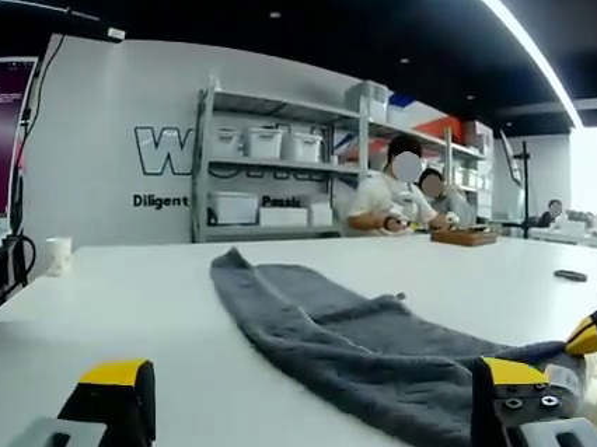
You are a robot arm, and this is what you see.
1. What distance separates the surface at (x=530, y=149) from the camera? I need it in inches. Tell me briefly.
Looking through the camera, the surface at (x=530, y=149) is about 183.0 inches away.
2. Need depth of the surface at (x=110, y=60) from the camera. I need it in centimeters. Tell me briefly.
In this image, the depth of the surface at (x=110, y=60) is roughly 210.5 centimeters.
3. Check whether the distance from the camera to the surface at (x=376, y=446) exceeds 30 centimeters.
nope
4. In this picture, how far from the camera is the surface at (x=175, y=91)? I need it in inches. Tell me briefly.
Measured from the camera, the surface at (x=175, y=91) is 98.9 inches away.
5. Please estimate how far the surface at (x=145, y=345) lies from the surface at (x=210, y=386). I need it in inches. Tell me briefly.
Between the surface at (x=145, y=345) and the surface at (x=210, y=386), the distance is 4.7 inches.
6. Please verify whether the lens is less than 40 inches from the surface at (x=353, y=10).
nope
